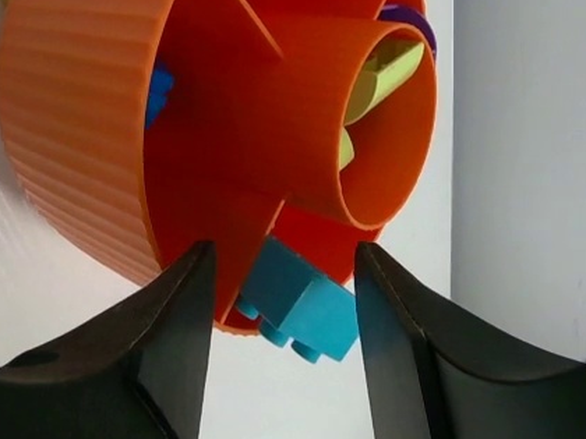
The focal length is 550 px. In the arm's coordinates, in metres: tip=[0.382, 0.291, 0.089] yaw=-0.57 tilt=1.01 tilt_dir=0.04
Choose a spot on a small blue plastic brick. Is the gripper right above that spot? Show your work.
Small blue plastic brick: at (300, 303)
Going straight down, the gripper lands at: (59, 167)
Offset right in the image ≈ 0.003 m
Offset up in the image ≈ -0.017 m
Image right, in the arm's axes = (cos(yaw), sin(yaw)) = (cos(-0.57), sin(-0.57)) = (0.842, -0.540)
Image up, in the arm's axes = (-sin(yaw), cos(yaw)) = (0.540, 0.842)
Move = offset right × image right + offset up × image up = 0.003 × (0.842, -0.540) + (-0.017) × (0.540, 0.842) = (-0.007, -0.016) m
Target = tip + move = (0.382, 0.291) + (-0.007, -0.016) = (0.375, 0.275) m
Length of the move = √((-0.007)² + (-0.016)²) = 0.017 m
Lined up (within 0.02 m)? 0.017 < 0.02, so yes
